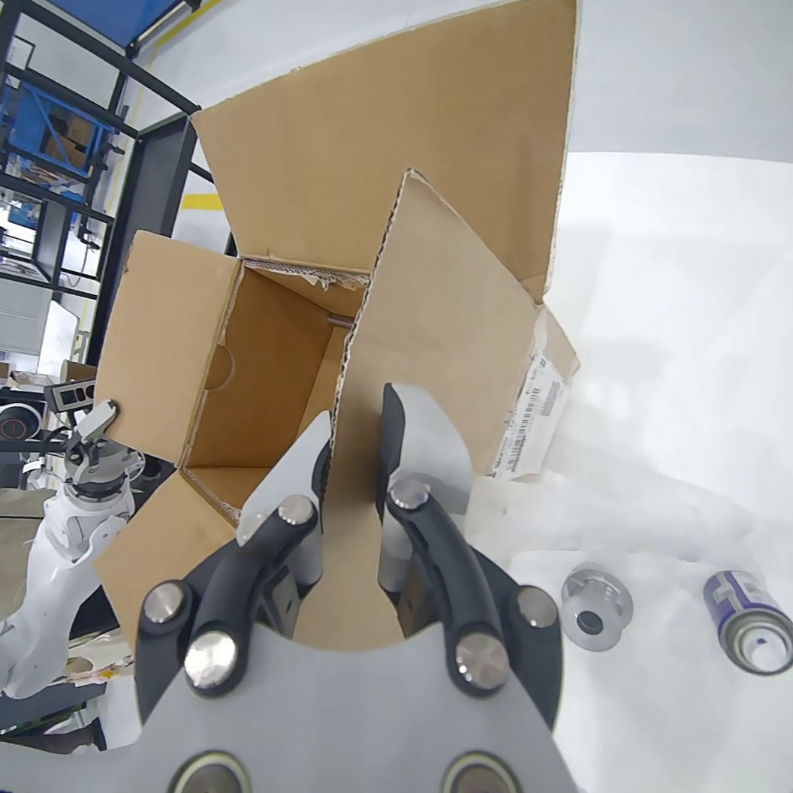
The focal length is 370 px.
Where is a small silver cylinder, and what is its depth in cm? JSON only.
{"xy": [595, 606], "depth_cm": 29.3}
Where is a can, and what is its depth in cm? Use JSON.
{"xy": [750, 620], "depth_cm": 21.3}
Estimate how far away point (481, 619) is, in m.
0.060
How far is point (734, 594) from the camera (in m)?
0.246
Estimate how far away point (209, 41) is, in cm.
232.1
